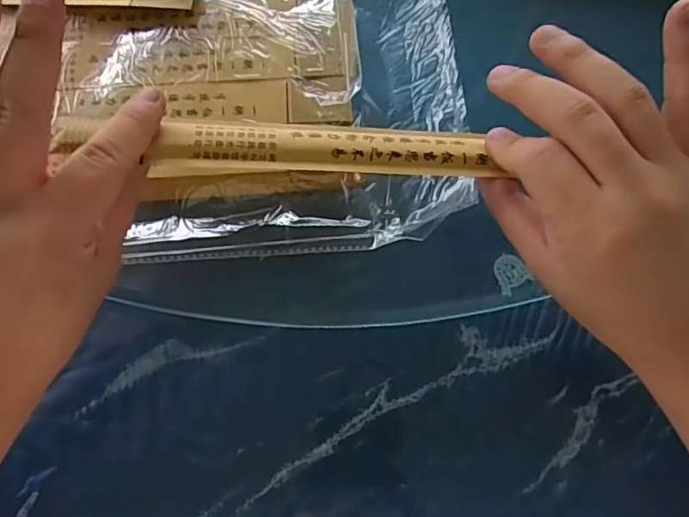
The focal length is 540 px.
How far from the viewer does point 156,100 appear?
24.3 centimetres

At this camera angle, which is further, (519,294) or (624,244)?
(519,294)

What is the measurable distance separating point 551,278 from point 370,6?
212 mm

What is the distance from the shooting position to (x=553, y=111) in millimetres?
232

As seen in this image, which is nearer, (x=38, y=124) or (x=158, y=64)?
(x=38, y=124)

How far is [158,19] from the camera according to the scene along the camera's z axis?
331 mm

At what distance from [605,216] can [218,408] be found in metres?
0.231

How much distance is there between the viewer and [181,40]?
0.325 m

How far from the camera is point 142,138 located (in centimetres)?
23.6

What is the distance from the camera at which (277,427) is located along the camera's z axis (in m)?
0.317

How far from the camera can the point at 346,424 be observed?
31.8 centimetres

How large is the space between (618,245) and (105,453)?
29.1 cm

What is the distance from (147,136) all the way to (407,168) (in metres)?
0.122

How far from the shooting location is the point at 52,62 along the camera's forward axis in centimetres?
20.2

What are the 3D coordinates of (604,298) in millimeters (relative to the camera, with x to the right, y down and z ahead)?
(117, 18, 246)

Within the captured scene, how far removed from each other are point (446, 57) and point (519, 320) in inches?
6.56

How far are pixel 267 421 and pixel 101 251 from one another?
0.464 ft

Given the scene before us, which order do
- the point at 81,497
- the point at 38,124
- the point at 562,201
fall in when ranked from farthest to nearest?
the point at 81,497 → the point at 562,201 → the point at 38,124

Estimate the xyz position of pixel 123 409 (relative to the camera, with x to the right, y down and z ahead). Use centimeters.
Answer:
(-13.1, 8.9, 31.8)

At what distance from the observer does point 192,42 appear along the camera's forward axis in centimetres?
32.4

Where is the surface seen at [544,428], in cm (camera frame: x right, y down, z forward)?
(11.7, 10.0, 31.9)

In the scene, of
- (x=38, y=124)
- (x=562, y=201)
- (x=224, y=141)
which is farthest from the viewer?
(x=224, y=141)

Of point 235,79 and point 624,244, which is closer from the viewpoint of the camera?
point 624,244
